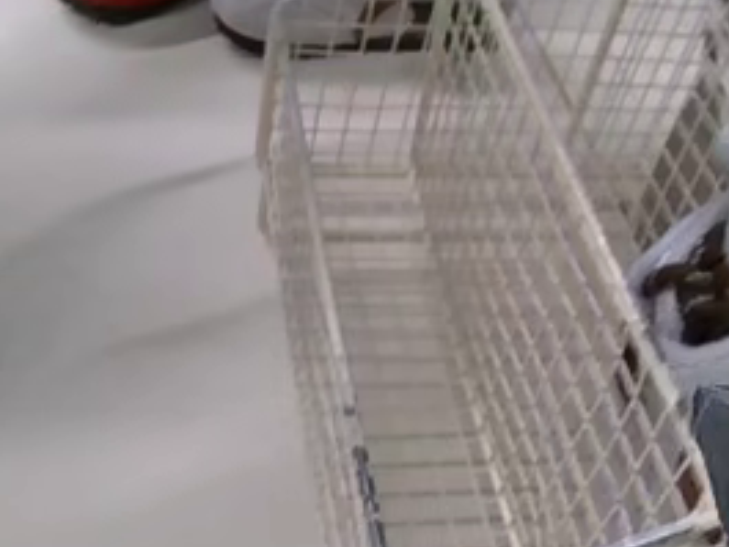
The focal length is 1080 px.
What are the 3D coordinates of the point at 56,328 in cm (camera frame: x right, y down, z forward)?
(-12.0, 2.1, 40.8)

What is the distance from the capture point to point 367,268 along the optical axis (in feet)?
1.48

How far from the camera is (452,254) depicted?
45.6 centimetres

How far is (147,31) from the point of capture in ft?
1.83

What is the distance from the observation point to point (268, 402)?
0.39m

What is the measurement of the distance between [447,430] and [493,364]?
37 millimetres

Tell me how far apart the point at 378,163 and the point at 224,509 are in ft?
0.63

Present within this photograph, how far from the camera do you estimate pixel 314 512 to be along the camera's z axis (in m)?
0.36

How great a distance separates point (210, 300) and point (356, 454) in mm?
174

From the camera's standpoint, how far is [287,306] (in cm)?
42.7

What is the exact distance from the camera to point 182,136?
49.9 centimetres

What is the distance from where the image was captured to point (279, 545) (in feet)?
1.15

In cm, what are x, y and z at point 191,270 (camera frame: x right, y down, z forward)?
(-7.2, -0.1, 43.9)

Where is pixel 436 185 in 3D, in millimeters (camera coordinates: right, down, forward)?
(30, -37, 475)

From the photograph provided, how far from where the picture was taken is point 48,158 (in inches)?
18.80
